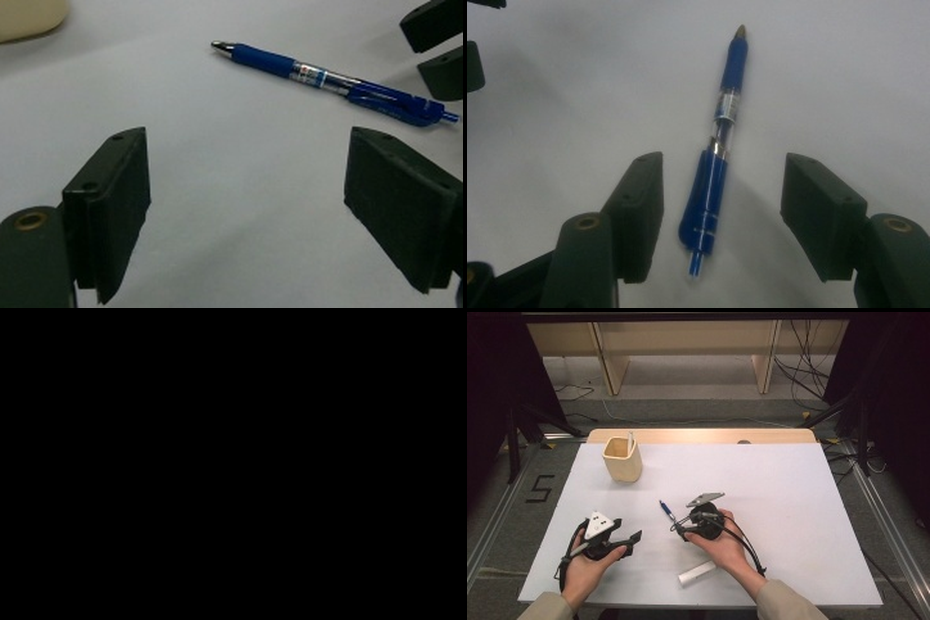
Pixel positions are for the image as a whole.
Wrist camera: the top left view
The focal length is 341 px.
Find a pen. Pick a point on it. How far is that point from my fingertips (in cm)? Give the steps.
Where the fingertips would meet: pixel (249, 149), depth ~ 11.4 cm
Pen: pixel (327, 82), depth ~ 20.4 cm
Forward = object depth - fingertip depth = 20.4 - 11.4 = 9.0 cm
Right of the fingertips ~ 5.5 cm
Down from the fingertips ~ -3.5 cm
Distance = sqrt(forward**2 + right**2 + down**2) = sqrt(9.0**2 + 5.5**2 + (-3.5)**2) = 11.1 cm
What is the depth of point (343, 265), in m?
0.143
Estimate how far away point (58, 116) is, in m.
0.188
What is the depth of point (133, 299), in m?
0.131
